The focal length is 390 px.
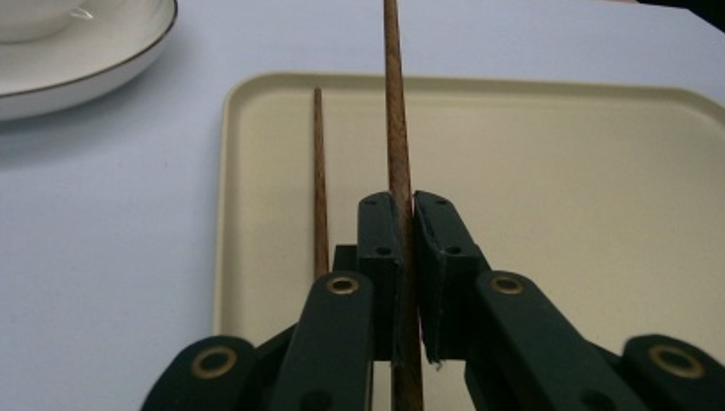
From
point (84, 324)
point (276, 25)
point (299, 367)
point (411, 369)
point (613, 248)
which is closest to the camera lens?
point (299, 367)

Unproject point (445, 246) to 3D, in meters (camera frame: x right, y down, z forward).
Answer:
(0.017, 0.008, 0.080)

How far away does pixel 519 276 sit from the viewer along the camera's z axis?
7.5 centimetres

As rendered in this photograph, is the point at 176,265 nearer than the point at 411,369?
No

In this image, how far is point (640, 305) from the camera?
17.9cm

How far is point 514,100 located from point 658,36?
0.285 metres

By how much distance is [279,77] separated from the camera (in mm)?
231

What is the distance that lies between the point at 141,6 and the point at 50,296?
196 mm

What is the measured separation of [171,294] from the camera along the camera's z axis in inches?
5.82

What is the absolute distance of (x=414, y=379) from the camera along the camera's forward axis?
0.077 m

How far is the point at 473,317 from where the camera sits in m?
0.073

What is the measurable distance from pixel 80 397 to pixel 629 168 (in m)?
0.304

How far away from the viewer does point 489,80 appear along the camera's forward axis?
26.7cm

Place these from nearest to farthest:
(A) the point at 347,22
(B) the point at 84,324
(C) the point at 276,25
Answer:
(B) the point at 84,324 → (C) the point at 276,25 → (A) the point at 347,22

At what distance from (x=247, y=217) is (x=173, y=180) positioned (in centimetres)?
4.3

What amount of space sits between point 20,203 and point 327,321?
0.564 ft

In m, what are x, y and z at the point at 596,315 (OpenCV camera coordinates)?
(0.105, 0.049, 0.172)

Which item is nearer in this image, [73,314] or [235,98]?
[73,314]

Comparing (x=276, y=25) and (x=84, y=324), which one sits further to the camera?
(x=276, y=25)

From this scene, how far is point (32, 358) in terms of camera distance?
0.415 ft

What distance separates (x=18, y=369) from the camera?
0.124 meters

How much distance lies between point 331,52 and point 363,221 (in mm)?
226

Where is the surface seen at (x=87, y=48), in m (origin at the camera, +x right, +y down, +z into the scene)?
(-0.164, -0.093, 0.228)
